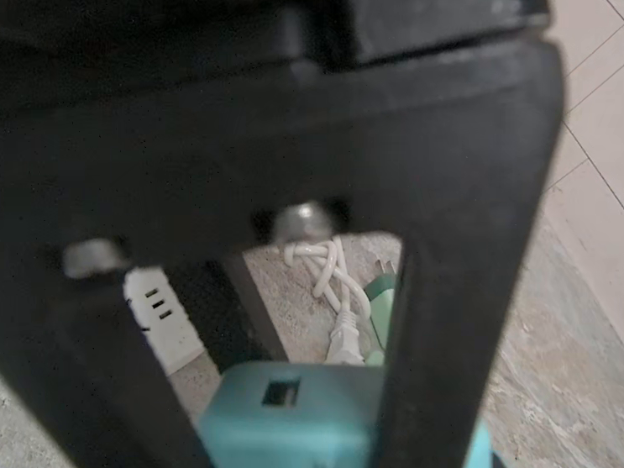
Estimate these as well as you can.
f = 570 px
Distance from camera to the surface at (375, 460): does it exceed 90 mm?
no
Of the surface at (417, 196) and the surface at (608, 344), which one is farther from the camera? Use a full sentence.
Between the surface at (608, 344) and the surface at (417, 196), the greater distance from the camera belongs to the surface at (608, 344).
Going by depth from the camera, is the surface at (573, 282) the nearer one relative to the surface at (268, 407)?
no
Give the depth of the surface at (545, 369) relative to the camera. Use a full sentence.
The camera sees the surface at (545, 369) at a depth of 521 mm.
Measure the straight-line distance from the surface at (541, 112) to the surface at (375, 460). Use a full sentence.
The actual distance between the surface at (541, 112) and the surface at (375, 460) is close to 38 mm.
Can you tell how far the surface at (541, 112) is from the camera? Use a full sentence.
Relative to the camera, the surface at (541, 112) sits at a depth of 45 mm.
